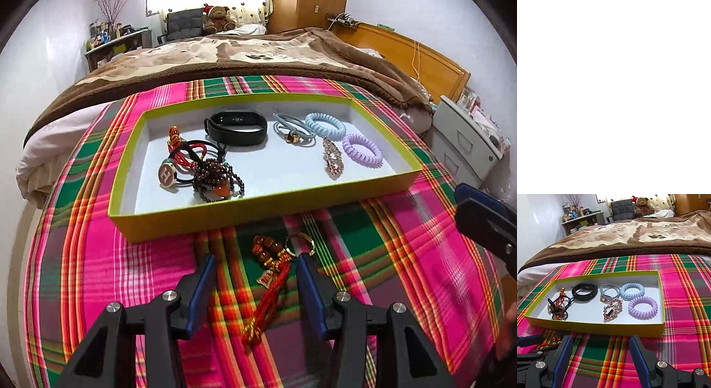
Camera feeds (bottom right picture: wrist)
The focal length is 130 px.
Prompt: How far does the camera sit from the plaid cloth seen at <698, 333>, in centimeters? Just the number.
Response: 17.2

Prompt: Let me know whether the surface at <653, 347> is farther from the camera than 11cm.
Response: yes

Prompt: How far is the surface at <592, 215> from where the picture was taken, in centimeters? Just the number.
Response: 222.8

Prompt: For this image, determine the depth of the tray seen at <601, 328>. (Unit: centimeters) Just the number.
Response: 19.4

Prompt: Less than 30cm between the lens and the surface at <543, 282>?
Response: no

